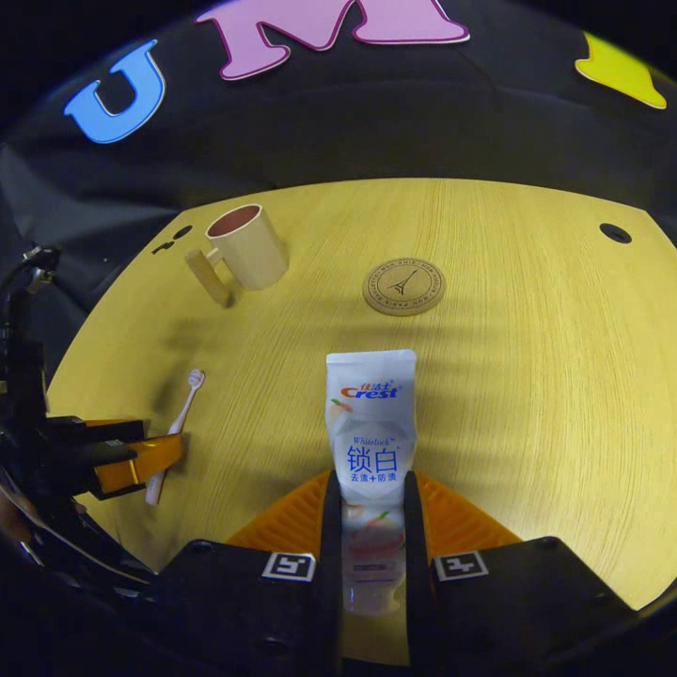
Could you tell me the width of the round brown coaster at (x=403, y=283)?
3.5 in

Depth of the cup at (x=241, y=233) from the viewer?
11.6 in

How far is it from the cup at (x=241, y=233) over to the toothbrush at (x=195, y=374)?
7.2 in

